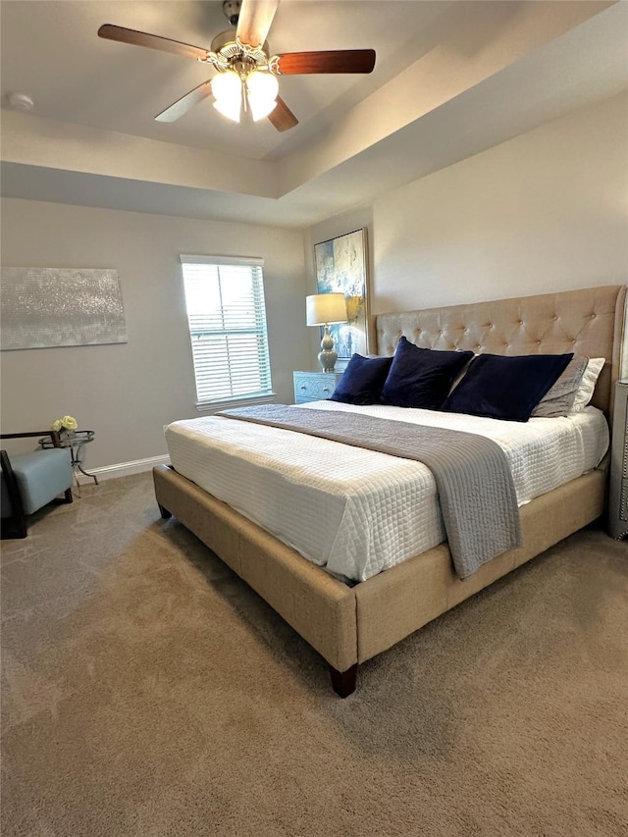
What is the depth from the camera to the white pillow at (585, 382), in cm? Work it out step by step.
Opposite edges: (597, 357), (575, 413)
True size across the view ≈ 34.2 cm
Apparent size = √((597 − 575)² + (413 − 357)²) = 60 px
Focal length ≈ 410 px
Depth = focal length × true size / apparent size = 410 × 34.2 / 60 = 233.7 cm
